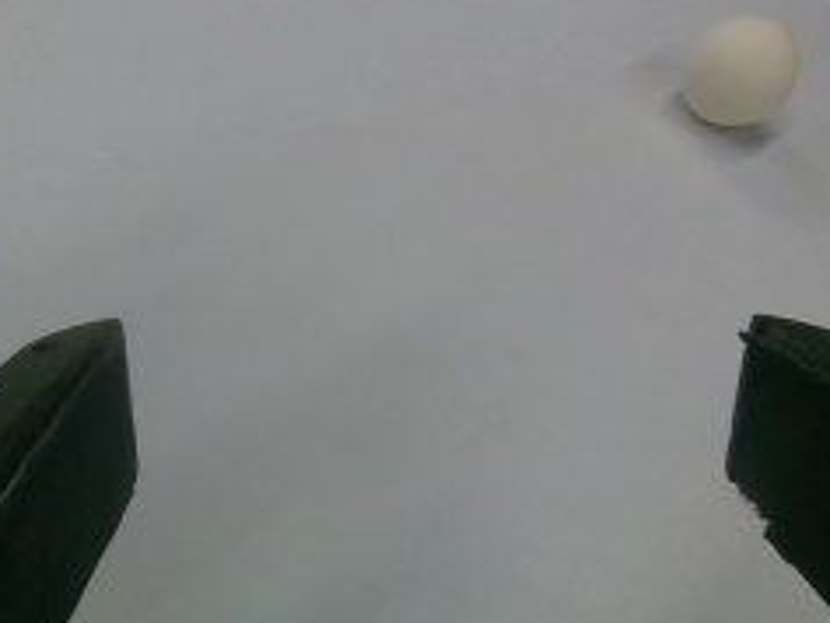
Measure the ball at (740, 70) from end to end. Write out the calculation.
Actual size ≈ 3.9 cm
Edge pixels: (740, 15), (740, 127)
Size in the image = 127 − 15 = 112 px
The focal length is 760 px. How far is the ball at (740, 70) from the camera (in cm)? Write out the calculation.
Distance from the camera = focal length × actual size ÷ size in the image = 760 × 3.9 ÷ 112 = 26.5 cm
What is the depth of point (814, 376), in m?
0.071
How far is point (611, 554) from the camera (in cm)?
19.2
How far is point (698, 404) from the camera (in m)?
0.221
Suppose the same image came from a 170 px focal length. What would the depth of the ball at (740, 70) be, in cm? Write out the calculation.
Distance from the camera = focal length × actual size ÷ size in the image = 170 × 3.9 ÷ 112 = 5.9 cm
